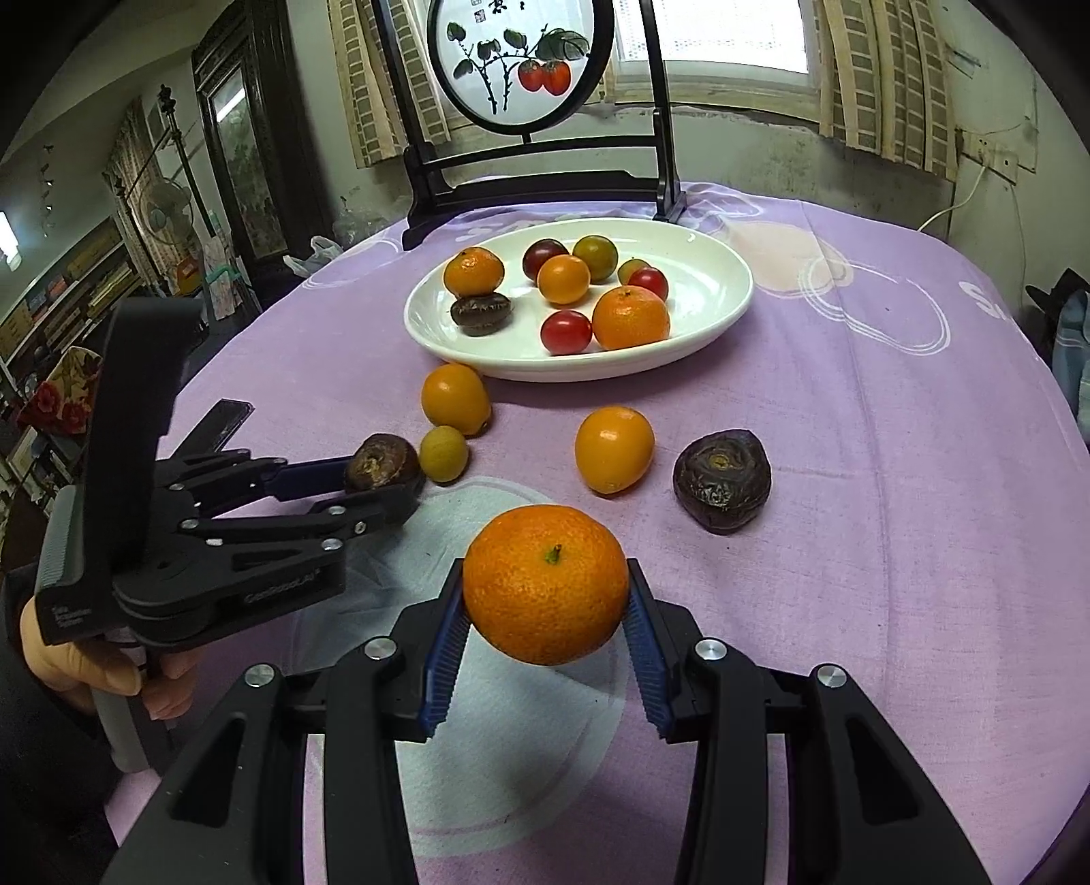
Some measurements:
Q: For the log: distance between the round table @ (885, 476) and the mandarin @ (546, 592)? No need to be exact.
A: 19 centimeters.
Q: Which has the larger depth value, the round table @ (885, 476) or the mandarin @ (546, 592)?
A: The round table.
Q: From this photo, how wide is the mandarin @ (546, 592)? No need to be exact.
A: 4 centimeters.
